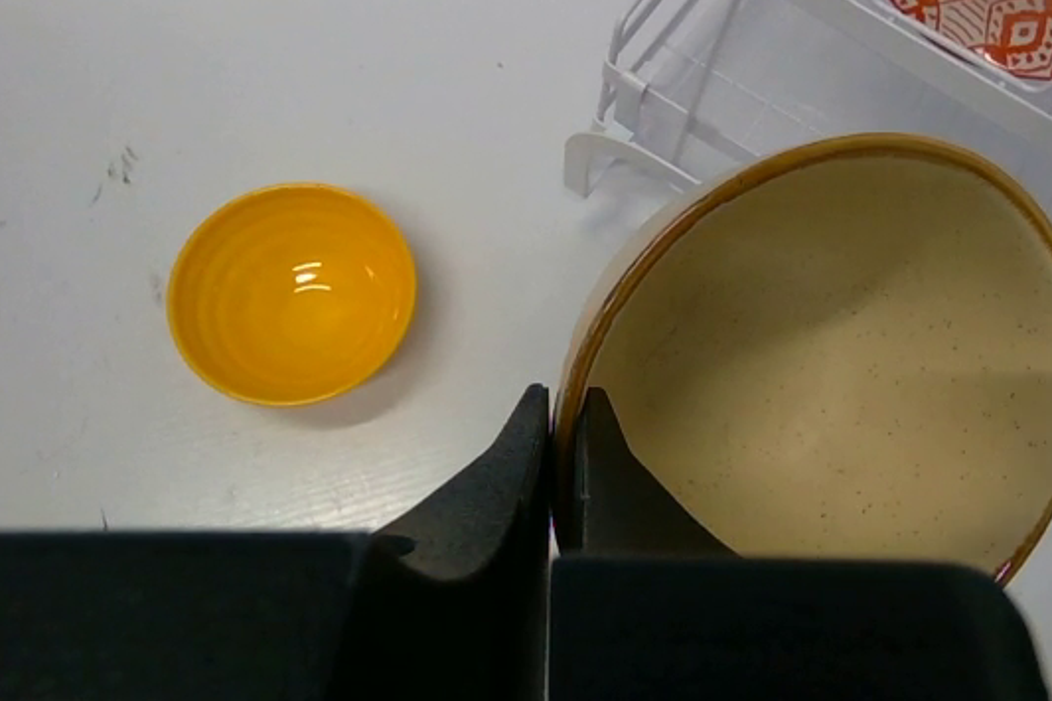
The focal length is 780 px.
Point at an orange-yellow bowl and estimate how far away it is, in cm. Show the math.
Pixel: (295, 281)
Edge pixels: (168, 295), (415, 295)
Apparent size = 415 - 168 = 247 px
Actual size ≈ 12.7 cm
Distance = focal length * actual size / apparent size = 780 * 12.7 / 247 = 40.1 cm
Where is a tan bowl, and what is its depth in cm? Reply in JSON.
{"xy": [837, 346], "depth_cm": 19.1}
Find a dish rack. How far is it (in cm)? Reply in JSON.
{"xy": [764, 44], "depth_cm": 55.2}
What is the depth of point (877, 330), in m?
0.185
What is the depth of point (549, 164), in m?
0.506
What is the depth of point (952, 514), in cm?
17.6
